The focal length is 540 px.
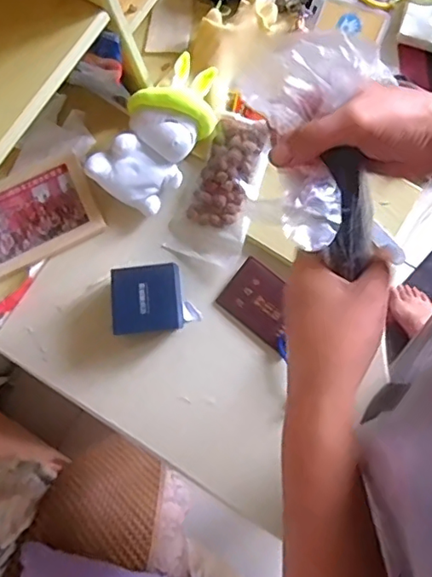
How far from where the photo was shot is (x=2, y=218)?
0.717m

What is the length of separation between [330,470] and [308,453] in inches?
0.59

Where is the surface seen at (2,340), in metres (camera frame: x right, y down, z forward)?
(-0.260, 0.056, 0.700)

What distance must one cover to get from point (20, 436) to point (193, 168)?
80.4 cm

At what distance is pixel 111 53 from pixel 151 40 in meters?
0.161

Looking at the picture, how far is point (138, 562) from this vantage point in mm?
994

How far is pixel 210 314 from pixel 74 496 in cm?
50.9

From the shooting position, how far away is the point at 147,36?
74.4 cm

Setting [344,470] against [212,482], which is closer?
[344,470]

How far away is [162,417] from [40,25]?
46.2 cm

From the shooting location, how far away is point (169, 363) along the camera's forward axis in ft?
2.263

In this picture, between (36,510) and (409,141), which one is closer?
(409,141)

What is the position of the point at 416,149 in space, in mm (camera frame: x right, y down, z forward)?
(121, -84, 309)

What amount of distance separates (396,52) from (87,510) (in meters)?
0.891

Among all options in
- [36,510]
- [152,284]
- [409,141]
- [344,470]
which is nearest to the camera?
[409,141]

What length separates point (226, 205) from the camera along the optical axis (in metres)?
0.667

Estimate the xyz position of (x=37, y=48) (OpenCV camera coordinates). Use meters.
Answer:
(-0.184, -0.248, 0.532)

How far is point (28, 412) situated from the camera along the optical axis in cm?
142.2

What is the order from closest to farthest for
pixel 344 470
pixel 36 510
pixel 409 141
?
pixel 409 141 → pixel 344 470 → pixel 36 510

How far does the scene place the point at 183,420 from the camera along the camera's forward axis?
681 mm

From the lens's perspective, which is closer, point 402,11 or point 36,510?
point 402,11

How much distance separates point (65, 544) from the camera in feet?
3.158

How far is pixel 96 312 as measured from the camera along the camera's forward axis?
0.701 m
